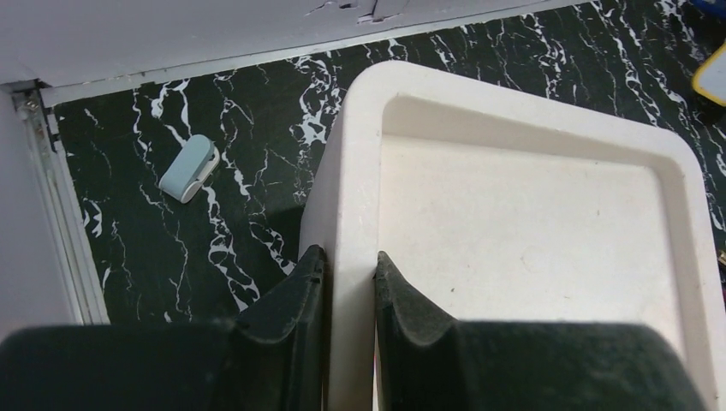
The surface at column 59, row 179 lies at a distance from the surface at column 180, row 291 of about 0.161 metres.
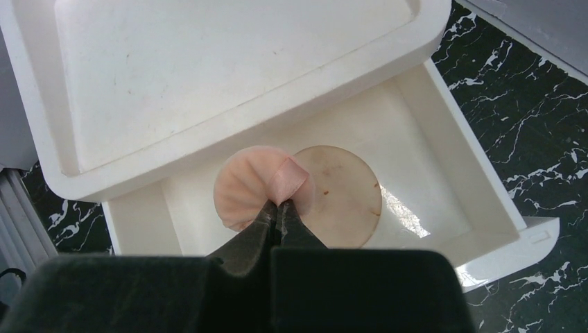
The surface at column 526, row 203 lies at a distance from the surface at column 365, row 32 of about 0.311 metres.
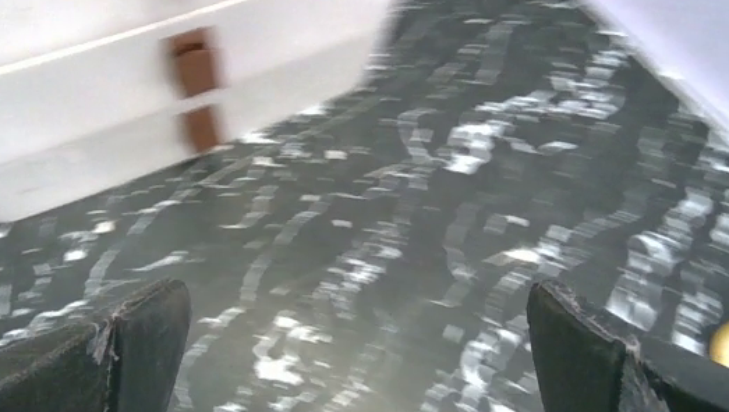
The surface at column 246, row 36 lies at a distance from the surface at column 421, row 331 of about 0.212 metres.
